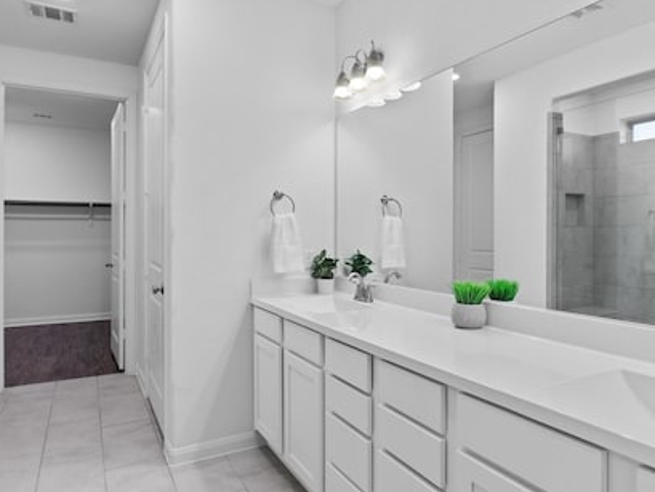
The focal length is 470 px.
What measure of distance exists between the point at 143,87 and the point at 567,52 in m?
3.15

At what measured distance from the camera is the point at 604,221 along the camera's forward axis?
1498mm

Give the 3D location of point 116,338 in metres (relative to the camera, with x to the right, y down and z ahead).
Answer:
(-1.91, 0.83, 4.31)

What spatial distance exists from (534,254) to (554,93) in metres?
0.58

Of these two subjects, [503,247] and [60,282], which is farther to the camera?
[60,282]

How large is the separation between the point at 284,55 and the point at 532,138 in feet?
5.30

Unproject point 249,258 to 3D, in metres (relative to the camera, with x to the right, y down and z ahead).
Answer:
(-0.44, 0.07, 2.66)

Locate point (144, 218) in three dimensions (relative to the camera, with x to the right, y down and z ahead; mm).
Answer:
(-1387, -212, 3592)

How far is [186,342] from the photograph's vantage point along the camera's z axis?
2.51 meters

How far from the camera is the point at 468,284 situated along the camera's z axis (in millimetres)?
1845

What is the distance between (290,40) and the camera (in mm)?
2757

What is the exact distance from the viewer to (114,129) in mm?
4301

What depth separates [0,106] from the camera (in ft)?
11.5

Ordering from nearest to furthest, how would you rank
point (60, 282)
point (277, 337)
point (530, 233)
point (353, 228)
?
point (530, 233) → point (277, 337) → point (353, 228) → point (60, 282)

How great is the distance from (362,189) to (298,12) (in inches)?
45.3

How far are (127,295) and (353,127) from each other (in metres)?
2.50

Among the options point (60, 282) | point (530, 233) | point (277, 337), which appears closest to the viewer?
point (530, 233)

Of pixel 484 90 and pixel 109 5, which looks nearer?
pixel 484 90

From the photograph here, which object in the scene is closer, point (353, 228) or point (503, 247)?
point (503, 247)

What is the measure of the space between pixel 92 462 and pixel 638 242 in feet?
8.86

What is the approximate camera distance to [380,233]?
2.56 metres

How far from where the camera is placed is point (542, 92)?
5.52ft

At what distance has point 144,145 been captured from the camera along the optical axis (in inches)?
141
